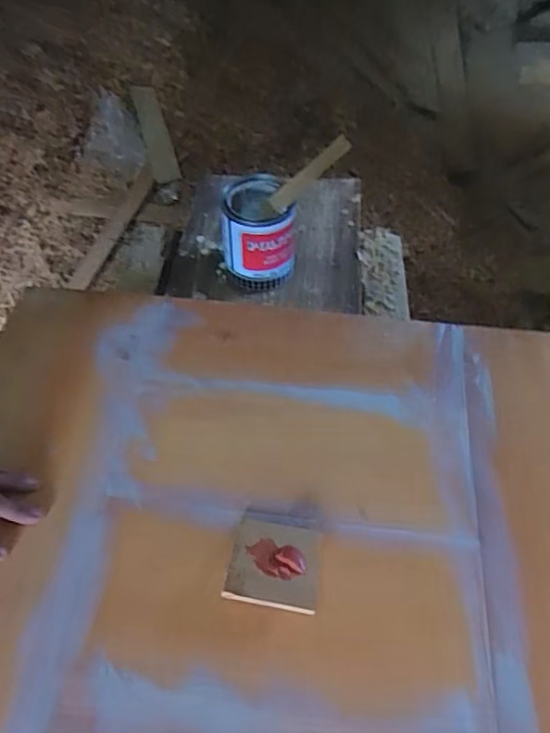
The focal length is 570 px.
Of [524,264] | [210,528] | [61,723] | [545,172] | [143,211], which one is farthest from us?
[545,172]

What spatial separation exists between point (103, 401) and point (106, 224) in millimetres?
921

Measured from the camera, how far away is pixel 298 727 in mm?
489

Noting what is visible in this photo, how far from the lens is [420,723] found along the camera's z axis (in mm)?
492

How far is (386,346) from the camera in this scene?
73.5 cm

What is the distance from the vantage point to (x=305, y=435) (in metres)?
0.66

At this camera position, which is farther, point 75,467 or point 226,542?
point 75,467

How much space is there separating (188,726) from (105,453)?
0.951 ft

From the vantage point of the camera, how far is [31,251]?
55.64 inches

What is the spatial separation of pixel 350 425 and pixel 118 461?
0.887 feet

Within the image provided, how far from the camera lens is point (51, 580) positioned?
562 millimetres

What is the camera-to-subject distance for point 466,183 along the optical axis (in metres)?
1.69

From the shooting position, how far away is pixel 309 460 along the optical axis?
2.123 ft

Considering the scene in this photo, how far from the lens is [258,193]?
0.84 meters

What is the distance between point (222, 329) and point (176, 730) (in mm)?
451

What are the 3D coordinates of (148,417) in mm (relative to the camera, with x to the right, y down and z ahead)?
(-149, 61, 670)

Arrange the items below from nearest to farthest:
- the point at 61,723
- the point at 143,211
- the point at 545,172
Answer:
the point at 61,723 → the point at 143,211 → the point at 545,172

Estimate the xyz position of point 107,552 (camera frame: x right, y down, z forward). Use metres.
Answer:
(-0.171, 0.190, 0.579)

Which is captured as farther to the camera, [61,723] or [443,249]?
[443,249]

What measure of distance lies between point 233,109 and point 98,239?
50.4cm

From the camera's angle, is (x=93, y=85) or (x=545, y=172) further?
(x=545, y=172)

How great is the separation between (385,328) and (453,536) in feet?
0.94

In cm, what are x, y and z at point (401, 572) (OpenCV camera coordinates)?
(12.6, 20.6, 56.7)
